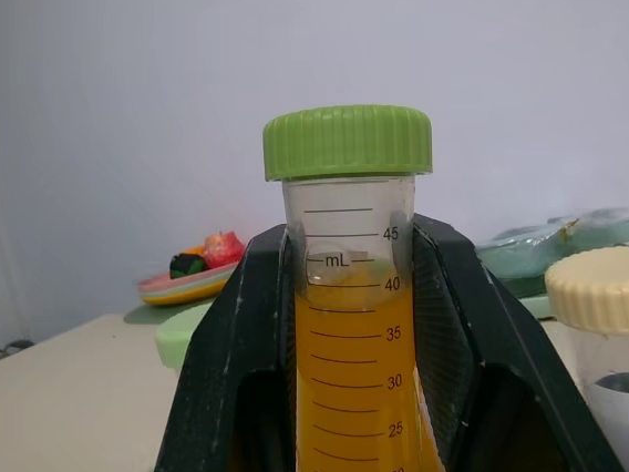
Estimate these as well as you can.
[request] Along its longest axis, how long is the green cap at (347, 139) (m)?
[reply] Approx. 0.03 m
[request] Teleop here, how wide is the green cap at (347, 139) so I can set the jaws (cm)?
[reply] Approx. 1 cm
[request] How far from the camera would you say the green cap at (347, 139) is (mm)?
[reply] Approx. 73 mm
